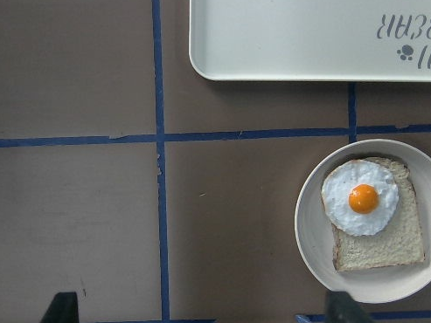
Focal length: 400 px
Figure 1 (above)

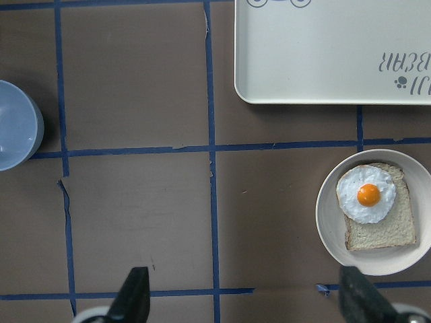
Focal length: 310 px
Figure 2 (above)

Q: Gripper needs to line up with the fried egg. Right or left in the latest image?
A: right
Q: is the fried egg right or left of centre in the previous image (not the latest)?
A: right
